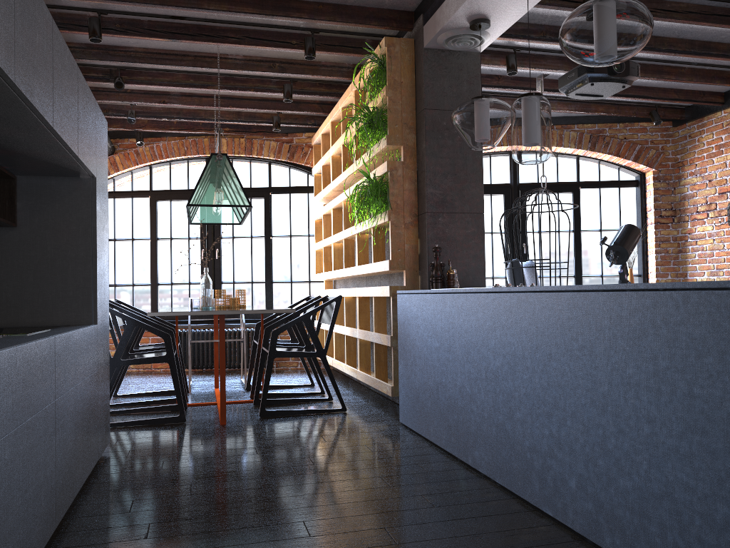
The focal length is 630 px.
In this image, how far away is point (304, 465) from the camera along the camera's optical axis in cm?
306

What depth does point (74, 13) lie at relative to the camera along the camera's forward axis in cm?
421

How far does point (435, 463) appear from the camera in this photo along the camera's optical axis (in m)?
3.06

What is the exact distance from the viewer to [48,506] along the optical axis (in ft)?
6.73

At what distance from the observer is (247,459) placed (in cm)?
319

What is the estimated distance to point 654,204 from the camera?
689 cm

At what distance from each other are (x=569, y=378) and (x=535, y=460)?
16.2 inches

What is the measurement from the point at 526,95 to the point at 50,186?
2352mm

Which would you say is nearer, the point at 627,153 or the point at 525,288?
the point at 525,288

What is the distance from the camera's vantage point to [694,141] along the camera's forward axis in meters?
6.61

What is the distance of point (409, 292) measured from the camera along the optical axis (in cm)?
377

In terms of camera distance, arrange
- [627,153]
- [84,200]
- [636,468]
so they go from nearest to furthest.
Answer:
[636,468] → [84,200] → [627,153]

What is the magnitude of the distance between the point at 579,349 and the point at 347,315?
3.52 metres

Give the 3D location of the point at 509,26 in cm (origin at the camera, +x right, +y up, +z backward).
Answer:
(87, 151, -379)

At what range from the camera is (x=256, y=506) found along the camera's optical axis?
2.48 m

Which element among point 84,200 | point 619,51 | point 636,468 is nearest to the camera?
point 636,468

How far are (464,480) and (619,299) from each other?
125cm

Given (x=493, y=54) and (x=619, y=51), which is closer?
(x=619, y=51)

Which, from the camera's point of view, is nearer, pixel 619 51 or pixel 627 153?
pixel 619 51

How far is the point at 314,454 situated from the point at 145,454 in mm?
897

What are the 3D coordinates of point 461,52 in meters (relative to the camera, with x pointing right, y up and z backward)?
(0.64, 1.49, -4.17)

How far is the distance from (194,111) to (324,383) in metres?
3.25

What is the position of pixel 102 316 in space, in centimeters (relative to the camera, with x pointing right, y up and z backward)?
(-135, -20, -324)
